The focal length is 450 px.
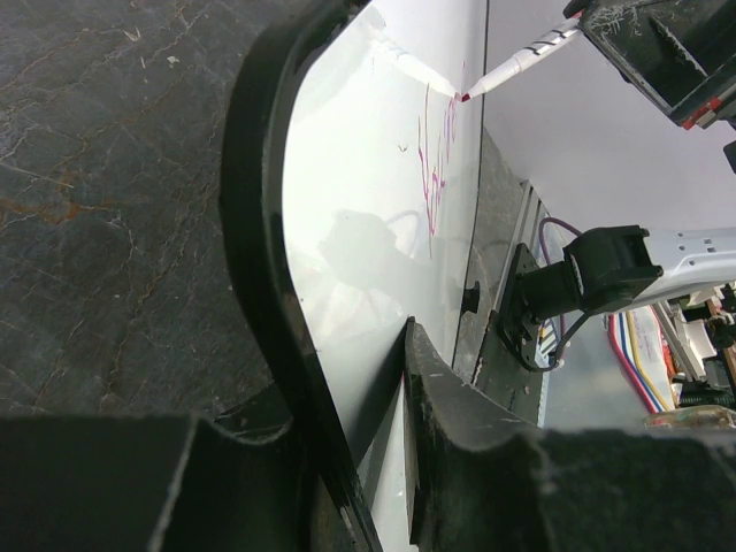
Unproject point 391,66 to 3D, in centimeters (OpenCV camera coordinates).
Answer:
(0.4, -5.7, 12.1)

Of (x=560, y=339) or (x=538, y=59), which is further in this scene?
(x=560, y=339)

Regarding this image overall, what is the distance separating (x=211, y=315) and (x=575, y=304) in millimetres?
426

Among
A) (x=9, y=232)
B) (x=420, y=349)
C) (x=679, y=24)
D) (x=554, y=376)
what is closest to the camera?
(x=420, y=349)

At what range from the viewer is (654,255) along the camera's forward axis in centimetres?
47.4

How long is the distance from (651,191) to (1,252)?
0.855 metres

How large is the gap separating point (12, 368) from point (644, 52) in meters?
0.329

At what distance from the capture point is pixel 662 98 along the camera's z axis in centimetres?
24.9

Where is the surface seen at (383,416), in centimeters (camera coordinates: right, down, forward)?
(0.2, 3.9, 12.7)

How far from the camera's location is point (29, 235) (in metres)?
0.196

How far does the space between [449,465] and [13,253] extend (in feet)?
0.698

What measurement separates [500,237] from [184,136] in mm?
444

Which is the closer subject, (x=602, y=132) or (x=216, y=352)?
(x=216, y=352)

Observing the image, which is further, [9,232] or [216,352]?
[216,352]

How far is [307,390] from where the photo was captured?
7.3cm

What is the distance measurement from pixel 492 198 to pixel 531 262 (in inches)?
4.22

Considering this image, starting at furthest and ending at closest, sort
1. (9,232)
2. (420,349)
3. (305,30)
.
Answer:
(9,232)
(420,349)
(305,30)

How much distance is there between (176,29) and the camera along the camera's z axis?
300 mm

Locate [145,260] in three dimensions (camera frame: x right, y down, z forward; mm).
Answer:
(-118, -9, 231)

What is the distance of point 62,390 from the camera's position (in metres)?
0.186

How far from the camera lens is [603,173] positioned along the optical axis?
0.761 meters

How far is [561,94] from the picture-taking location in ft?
2.317

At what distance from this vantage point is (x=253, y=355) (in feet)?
0.853
